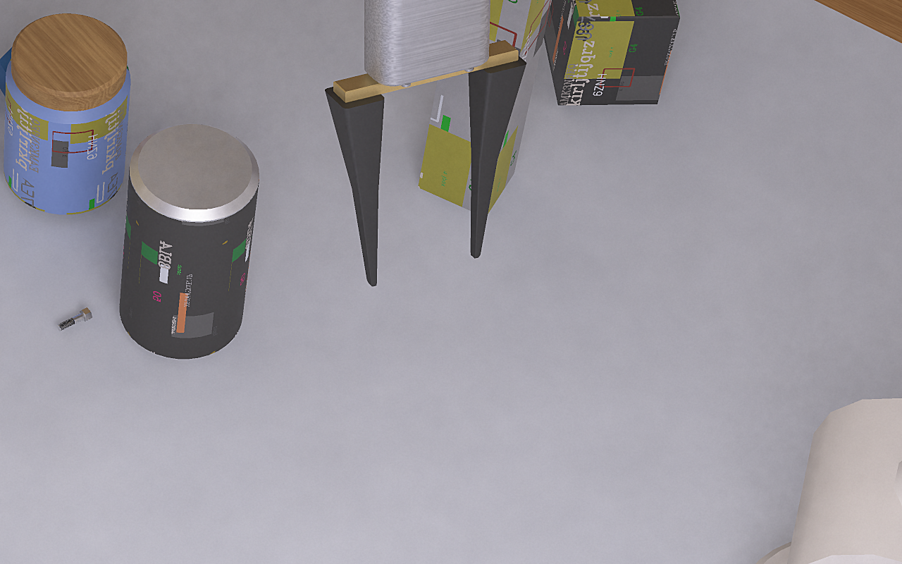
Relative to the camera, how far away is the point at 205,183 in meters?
1.556

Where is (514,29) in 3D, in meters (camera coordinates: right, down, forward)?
(0.033, -0.132, 1.614)

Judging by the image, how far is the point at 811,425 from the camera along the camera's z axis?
5.456 feet

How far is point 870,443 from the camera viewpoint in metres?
1.461

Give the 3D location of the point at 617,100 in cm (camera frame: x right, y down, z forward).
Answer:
(9.7, -10.6, 179.2)

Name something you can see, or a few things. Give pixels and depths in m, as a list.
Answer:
- jar (66, 114): 1.625 m

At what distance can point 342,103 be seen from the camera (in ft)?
4.741

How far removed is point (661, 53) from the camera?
176.6cm

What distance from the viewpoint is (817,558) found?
4.685 feet

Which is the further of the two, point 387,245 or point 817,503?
point 387,245

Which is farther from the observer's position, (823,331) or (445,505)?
(823,331)

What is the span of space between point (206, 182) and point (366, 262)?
0.105m

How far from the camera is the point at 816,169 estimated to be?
178.4cm

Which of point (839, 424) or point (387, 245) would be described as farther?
point (387, 245)

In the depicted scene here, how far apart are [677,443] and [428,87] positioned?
0.915 ft

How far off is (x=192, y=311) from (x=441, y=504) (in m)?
0.163

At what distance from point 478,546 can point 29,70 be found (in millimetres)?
344

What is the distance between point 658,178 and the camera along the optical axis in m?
1.764
